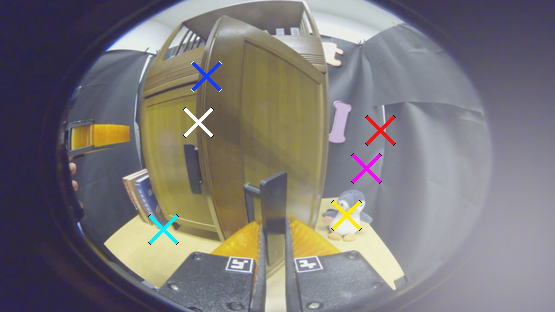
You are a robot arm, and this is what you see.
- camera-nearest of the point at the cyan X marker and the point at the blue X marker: the point at the blue X marker
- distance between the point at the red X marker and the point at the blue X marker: 41.5 in
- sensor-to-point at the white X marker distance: 4.4 in
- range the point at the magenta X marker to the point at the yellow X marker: 23.5 in
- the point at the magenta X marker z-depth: 34.6 in
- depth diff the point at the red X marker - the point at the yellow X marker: 14.5 in
